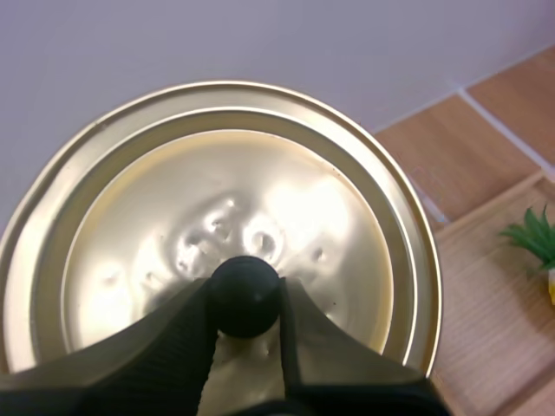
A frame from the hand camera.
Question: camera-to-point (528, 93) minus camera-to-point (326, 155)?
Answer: From the viewpoint, point (528, 93) is farther than point (326, 155) by approximately 31.4cm.

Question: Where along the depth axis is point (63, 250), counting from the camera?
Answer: The camera sees point (63, 250) at a depth of 13.7cm.

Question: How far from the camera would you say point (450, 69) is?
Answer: The depth of point (450, 69) is 40.2cm.

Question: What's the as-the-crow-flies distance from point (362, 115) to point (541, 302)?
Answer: The straight-line distance between point (362, 115) and point (541, 302) is 26.3cm.

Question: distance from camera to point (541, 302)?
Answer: The distance from the camera to point (541, 302) is 32.9cm.

